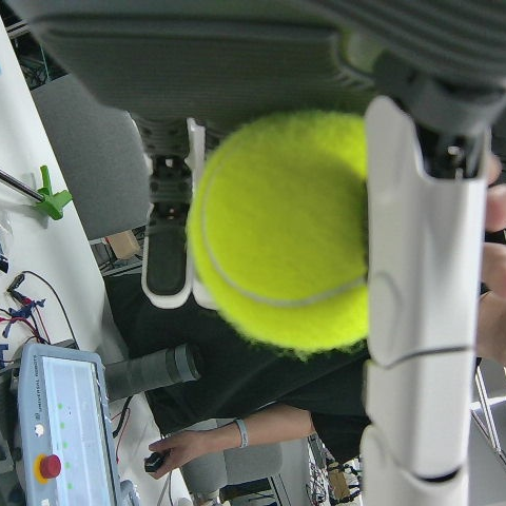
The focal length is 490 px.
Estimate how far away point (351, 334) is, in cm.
11.4
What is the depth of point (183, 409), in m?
1.091
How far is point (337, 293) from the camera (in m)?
0.109
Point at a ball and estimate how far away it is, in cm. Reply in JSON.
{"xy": [280, 232], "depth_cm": 10.6}
